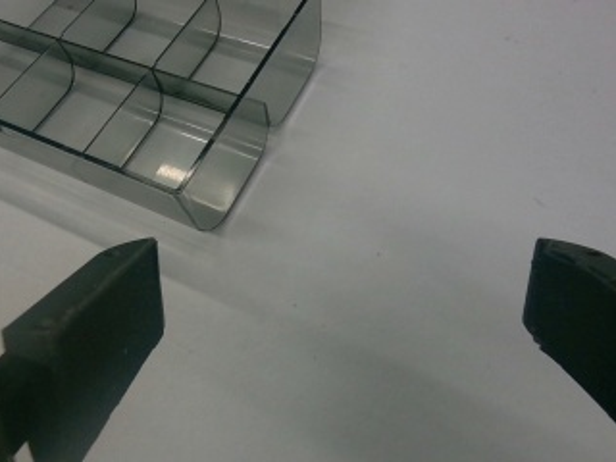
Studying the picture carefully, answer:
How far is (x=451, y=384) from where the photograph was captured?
0.152m

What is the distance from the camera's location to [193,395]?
0.156 metres

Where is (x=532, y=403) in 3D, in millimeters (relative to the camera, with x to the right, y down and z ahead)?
(79, 61, 148)

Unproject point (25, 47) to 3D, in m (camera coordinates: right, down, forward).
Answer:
(-0.165, -0.108, 0.241)

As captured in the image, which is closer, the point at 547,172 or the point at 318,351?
the point at 318,351

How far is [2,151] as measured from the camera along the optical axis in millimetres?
216

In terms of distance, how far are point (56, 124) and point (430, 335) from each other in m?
0.217

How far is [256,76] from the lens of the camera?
16.8cm

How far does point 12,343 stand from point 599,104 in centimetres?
24.9

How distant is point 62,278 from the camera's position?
7.17 inches

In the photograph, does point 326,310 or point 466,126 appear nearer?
point 326,310

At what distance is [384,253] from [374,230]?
0.012m

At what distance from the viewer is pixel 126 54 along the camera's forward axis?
0.243 meters

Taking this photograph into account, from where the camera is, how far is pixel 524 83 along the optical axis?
0.215m

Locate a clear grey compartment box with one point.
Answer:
(128,106)

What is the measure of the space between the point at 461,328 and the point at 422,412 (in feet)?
0.115

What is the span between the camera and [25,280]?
18.3cm

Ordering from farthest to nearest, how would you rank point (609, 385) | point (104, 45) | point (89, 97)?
point (104, 45) → point (89, 97) → point (609, 385)
